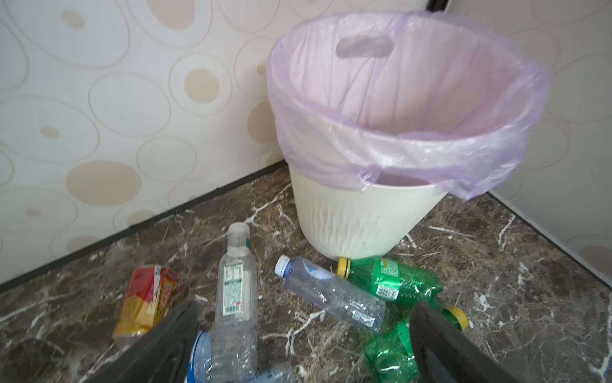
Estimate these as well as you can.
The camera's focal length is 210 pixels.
**Suppose the robot wants the pale lilac bag at (x=411, y=94) dead centre in its view. Should it rotate the camera right or left?**
right

**Panning which way, right or left, would be sensible if you want the pale lilac bag at (x=411, y=94) centred in the shot?**
right

